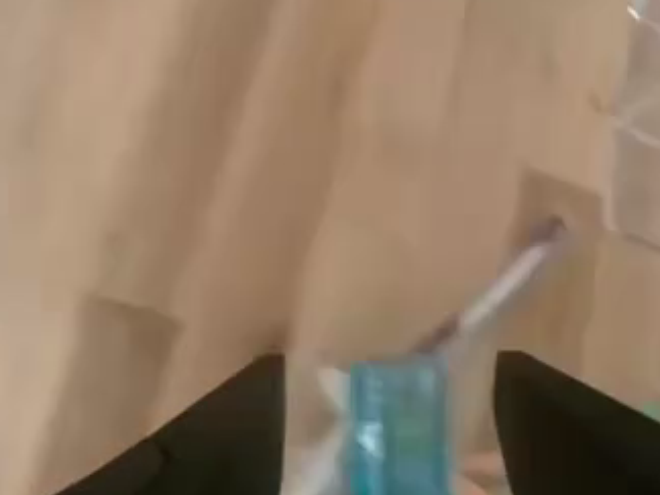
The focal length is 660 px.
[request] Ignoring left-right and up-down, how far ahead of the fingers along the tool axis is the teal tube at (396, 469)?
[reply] 9.8 cm
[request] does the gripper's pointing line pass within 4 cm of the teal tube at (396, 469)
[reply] Nope
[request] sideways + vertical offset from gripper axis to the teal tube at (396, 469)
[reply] Right by 1.0 cm, down by 9.4 cm
